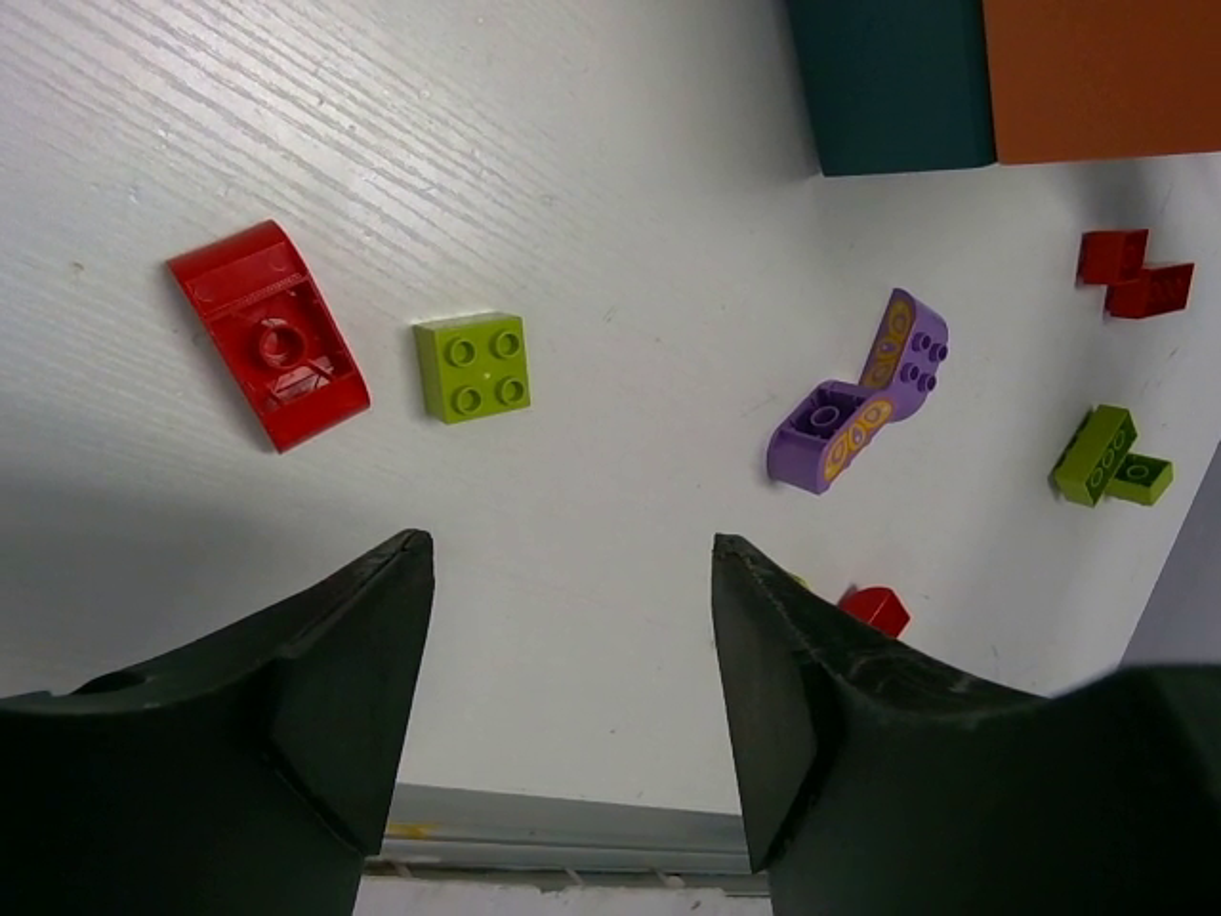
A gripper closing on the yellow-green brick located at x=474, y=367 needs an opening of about three centimetres.
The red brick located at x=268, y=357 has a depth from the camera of twenty-one centimetres.
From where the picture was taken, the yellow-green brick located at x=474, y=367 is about twenty-five centimetres away.
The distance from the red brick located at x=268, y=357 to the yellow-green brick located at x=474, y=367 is six centimetres.
